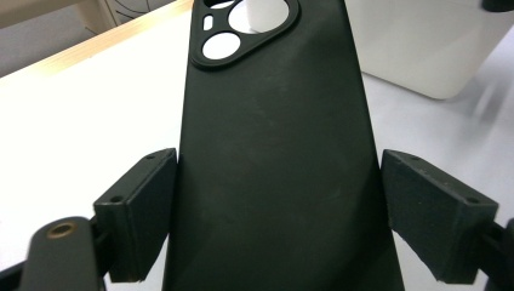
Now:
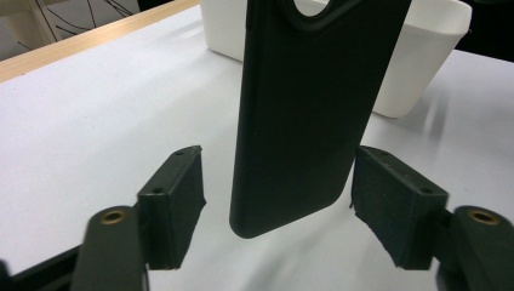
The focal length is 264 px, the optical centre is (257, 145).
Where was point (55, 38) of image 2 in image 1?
[115, 22]
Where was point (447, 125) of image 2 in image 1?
[506, 108]
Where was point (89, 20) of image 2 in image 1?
[143, 3]
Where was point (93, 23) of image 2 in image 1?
[148, 6]
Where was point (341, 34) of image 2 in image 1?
moved
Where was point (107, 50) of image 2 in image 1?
[159, 32]
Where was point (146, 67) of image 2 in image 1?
hidden
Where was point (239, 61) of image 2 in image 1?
hidden
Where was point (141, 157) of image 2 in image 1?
hidden
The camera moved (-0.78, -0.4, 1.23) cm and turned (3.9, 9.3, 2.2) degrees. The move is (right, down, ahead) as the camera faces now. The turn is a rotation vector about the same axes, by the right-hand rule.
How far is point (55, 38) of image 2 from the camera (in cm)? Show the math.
Match in image 1: (115, 22)
Lens distortion: small
Corrected for the turn = (115, 22) rotated by (-3.9, -9.3, -2.2) degrees = (55, 38)
Disparity in x = 55 - 55 = 0 px, too small to triangulate
Depth by eye ≈ 129.2 cm
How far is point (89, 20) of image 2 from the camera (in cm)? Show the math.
Match in image 1: (143, 3)
Lens distortion: small
Corrected for the turn = (143, 3) rotated by (-3.9, -9.3, -2.2) degrees = (87, 19)
Disparity in x = 87 - 89 = -2 px, too small to triangulate
Depth by eye ≈ 151.0 cm
